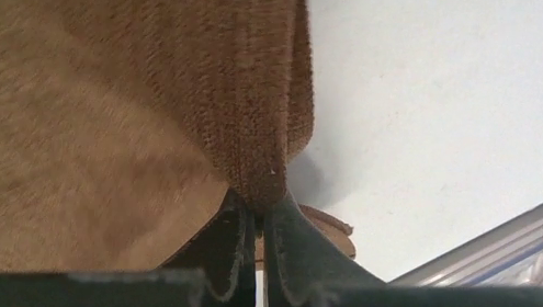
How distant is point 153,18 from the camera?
0.375ft

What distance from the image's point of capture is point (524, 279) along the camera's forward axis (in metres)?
0.489

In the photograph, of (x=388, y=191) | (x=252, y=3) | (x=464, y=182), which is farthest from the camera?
(x=464, y=182)

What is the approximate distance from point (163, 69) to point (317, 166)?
102 millimetres

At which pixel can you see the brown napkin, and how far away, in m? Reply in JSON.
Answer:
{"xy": [15, 75], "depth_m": 0.115}

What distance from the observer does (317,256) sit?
0.086 metres

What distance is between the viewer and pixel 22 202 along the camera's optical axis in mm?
143

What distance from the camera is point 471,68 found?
206 mm

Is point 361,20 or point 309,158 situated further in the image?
point 309,158

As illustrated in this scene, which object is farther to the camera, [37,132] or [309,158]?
[309,158]

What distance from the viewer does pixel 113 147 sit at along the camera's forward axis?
0.143 metres

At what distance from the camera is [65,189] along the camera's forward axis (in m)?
0.147

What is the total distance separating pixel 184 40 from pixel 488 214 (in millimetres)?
293

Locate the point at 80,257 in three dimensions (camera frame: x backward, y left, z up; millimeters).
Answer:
(-172, 69, -37)

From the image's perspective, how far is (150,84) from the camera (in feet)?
0.421

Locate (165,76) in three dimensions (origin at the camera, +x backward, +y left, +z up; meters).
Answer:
(-0.125, 0.028, 0.021)

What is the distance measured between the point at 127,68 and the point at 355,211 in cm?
16.2

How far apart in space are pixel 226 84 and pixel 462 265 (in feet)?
1.114
